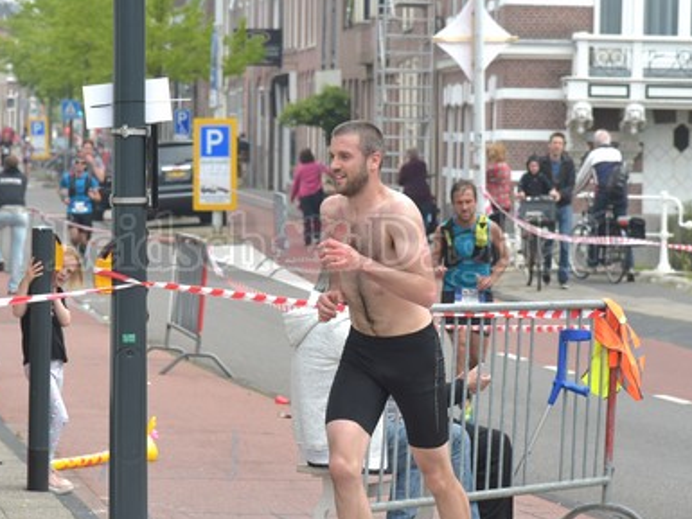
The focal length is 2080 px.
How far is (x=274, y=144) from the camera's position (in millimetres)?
66613

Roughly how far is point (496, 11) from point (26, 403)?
20.6 metres

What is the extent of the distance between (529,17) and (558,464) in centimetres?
2337

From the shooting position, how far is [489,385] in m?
9.31

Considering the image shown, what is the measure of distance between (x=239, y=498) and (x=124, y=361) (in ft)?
11.2

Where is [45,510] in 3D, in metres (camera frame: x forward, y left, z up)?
(9.83, 1.42, -1.19)

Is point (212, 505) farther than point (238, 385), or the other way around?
point (238, 385)

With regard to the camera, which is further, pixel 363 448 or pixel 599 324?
pixel 599 324

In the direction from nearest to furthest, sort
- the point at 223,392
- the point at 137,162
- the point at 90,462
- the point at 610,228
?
the point at 137,162
the point at 90,462
the point at 223,392
the point at 610,228

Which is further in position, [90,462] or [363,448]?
[90,462]

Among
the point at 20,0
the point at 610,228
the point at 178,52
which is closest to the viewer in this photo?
the point at 610,228

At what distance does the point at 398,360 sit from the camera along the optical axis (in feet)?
25.0

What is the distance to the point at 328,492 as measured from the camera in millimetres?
8498

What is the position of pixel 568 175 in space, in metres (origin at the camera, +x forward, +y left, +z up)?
(27.48, -2.95, 1.12)

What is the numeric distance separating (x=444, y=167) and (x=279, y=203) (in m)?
7.20

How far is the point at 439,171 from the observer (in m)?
41.1

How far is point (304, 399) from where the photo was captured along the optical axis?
341 inches

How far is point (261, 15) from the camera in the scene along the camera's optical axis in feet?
241

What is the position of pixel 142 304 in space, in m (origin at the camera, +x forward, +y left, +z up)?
(7.43, 0.73, -0.16)

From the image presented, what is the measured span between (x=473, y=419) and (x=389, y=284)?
1932 millimetres

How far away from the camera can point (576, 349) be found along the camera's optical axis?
9.92m

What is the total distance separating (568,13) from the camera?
107 ft

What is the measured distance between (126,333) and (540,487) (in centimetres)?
256
